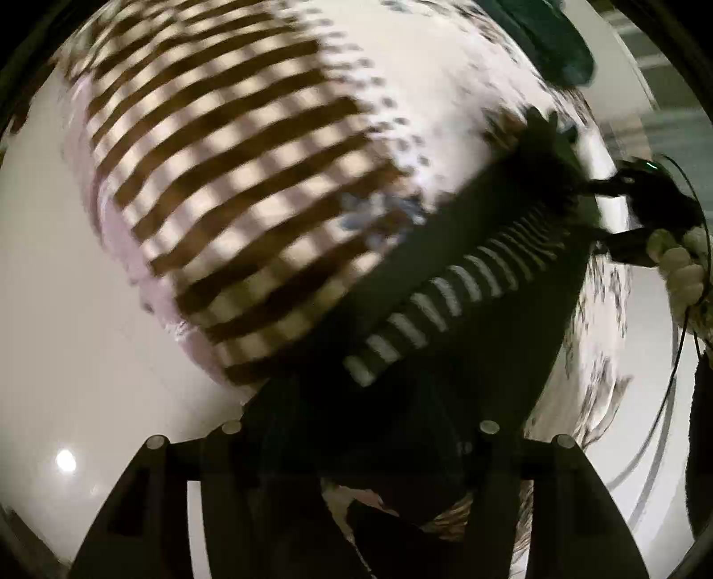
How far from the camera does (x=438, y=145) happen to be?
19.1cm

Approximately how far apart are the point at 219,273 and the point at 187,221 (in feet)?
0.110

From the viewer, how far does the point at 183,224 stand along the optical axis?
11.5cm

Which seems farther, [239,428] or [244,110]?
[244,110]

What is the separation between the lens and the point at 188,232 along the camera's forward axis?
0.382 feet

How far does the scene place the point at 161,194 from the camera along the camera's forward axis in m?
0.107

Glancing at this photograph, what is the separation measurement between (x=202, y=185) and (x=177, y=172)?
0.71 inches

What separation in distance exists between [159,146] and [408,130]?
0.172m

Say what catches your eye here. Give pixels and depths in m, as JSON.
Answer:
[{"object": "flowery bed cover", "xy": [446, 89], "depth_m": 0.199}]

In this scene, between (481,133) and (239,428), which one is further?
(481,133)

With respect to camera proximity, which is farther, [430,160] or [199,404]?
[199,404]

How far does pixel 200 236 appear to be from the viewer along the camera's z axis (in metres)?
0.119

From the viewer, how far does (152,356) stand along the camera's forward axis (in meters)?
0.449

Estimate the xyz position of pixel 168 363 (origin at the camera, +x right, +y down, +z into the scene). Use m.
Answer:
(-0.417, 0.142, 0.464)

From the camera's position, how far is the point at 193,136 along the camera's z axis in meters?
0.109

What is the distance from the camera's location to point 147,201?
10.5cm

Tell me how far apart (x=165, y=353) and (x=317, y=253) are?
53.0 cm

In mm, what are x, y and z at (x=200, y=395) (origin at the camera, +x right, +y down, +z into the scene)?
(-355, 215, 493)
